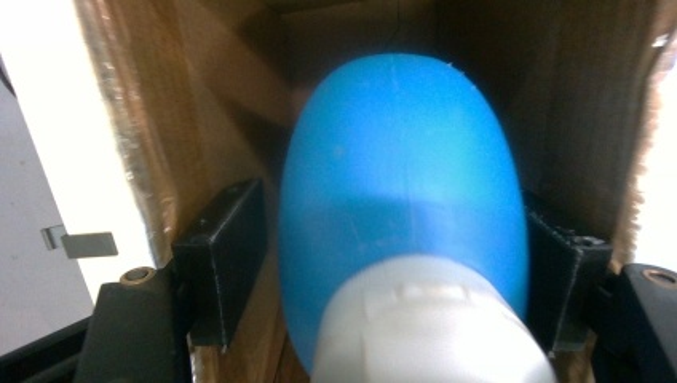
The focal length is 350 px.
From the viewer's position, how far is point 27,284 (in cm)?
111.2

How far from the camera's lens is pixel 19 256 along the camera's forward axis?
42.44 inches

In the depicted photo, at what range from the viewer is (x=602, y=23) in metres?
0.073

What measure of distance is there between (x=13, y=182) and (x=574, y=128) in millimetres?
1358

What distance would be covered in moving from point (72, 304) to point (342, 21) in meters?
1.359

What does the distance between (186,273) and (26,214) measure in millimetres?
1324

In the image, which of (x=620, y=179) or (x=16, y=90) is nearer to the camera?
(x=620, y=179)

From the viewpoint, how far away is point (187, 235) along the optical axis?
0.222ft

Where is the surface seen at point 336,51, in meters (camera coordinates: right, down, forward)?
(-0.002, -0.085, 0.211)

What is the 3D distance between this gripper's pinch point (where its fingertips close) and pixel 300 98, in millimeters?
129

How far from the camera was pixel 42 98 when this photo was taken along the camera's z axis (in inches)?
9.84

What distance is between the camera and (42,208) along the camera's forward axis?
1022mm

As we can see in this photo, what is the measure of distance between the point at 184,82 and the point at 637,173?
10.1 centimetres

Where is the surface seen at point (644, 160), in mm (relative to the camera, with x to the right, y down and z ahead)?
(59, -6, 66)

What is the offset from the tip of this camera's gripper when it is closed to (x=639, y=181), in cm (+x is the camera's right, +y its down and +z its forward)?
(5.0, -1.0, -4.6)

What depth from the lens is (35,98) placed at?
0.821 ft

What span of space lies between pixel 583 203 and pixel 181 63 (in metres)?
0.095

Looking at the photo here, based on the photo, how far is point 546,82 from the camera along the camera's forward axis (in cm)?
9.4

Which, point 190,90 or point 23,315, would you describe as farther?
point 23,315

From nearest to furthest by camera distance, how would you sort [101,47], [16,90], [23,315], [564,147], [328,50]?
[101,47]
[564,147]
[328,50]
[16,90]
[23,315]

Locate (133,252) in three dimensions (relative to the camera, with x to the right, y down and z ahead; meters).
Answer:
(-0.172, 0.051, 0.288)

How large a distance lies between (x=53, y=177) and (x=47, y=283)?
3.741ft

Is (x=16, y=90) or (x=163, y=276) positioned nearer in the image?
(x=163, y=276)

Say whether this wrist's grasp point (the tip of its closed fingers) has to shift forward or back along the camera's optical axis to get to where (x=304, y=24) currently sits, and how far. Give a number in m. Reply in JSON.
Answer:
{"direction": "forward", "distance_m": 0.093}

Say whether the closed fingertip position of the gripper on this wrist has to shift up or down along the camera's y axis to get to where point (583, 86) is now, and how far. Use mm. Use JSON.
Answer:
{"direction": "up", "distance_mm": 32}

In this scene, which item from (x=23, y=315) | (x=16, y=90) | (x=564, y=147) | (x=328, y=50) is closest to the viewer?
(x=564, y=147)

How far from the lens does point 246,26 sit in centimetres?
12.3
